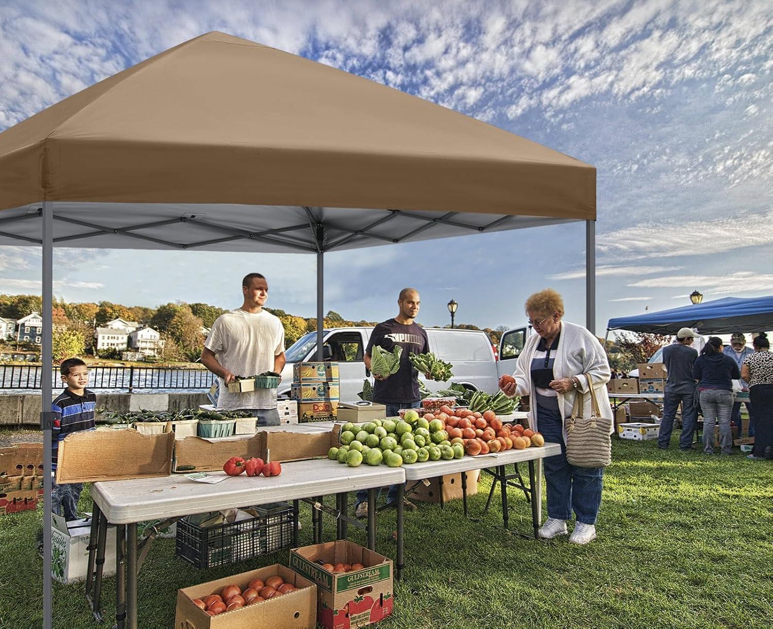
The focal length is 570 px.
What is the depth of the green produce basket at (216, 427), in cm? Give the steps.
Edge pixels: (197, 429), (234, 428)
Actual size ≈ 24.6 cm
Size in the image = √((234 − 197)² + (429 − 428)²) = 37 px
Depth = focal length × actual size / size in the image = 570 × 24.6 / 37 = 379.0 cm
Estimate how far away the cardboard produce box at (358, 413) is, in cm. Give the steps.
Edge pixels: (337, 412), (385, 412)
Actual size ≈ 39.9 cm
Size in the image = 385 − 337 = 48 px
Depth = focal length × actual size / size in the image = 570 × 39.9 / 48 = 473.8 cm
